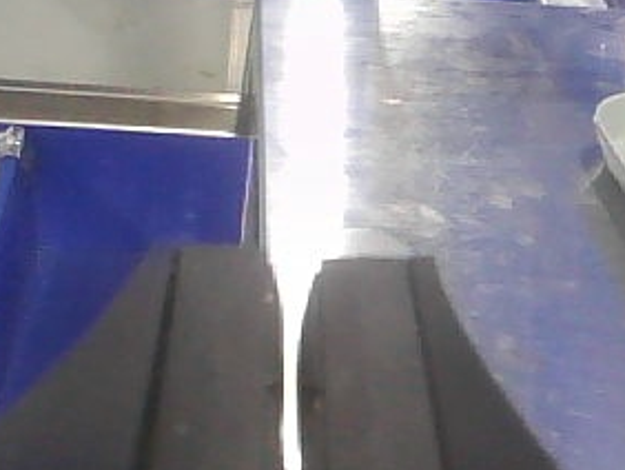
distance from camera to the surface at [311, 426] (m): 0.092
larger camera distance the surface at [236, 129] or the surface at [340, 393]: surface at [236, 129]
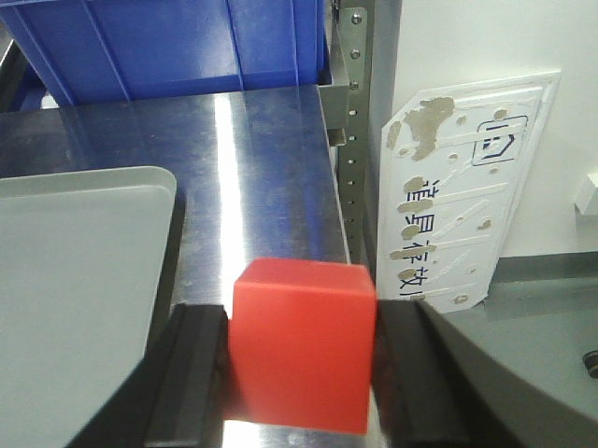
distance from camera to the surface at [464, 90] (m): 0.776
larger camera distance the surface at [312, 354] or the surface at [514, 21]: surface at [514, 21]
